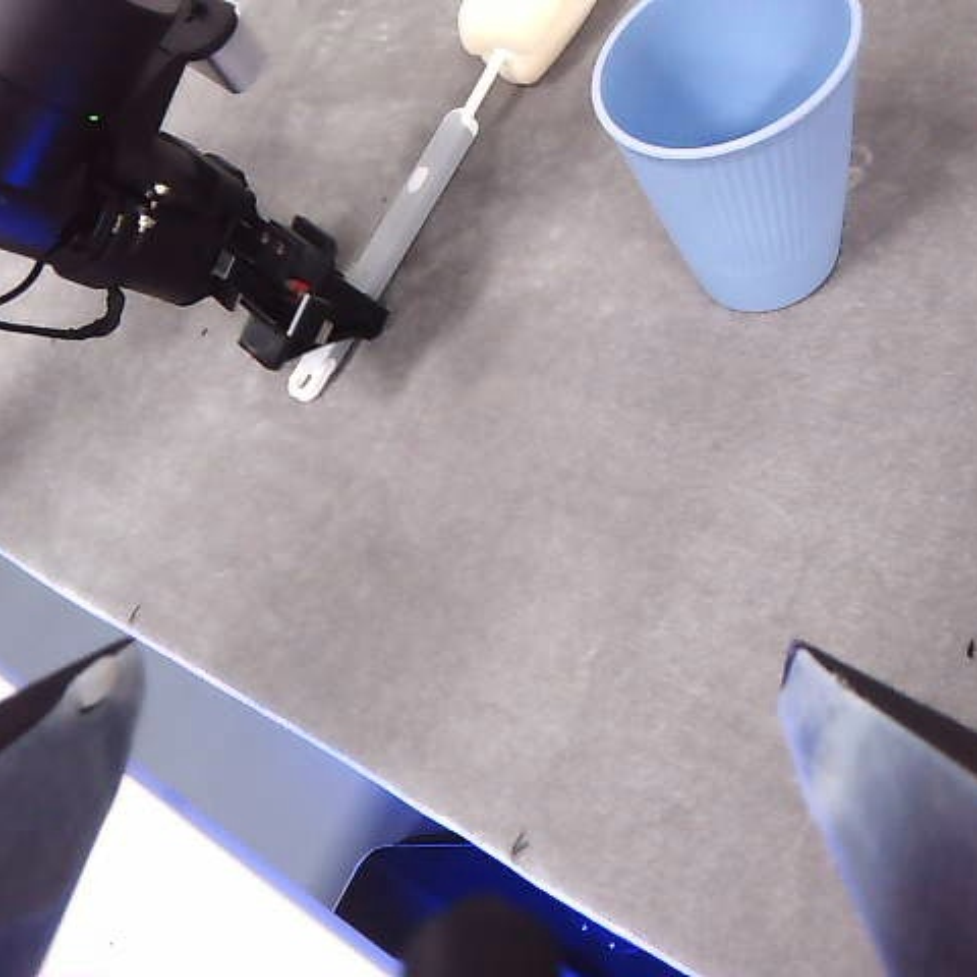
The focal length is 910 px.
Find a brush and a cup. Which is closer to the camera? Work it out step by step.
Brush: at (422, 184), depth: about 46.0 cm
Cup: at (735, 143), depth: about 27.3 cm
Depths: 27.3 < 46.0
Closer to the camera: cup
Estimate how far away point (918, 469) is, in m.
0.318
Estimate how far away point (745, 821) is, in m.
0.297
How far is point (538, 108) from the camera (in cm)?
46.3
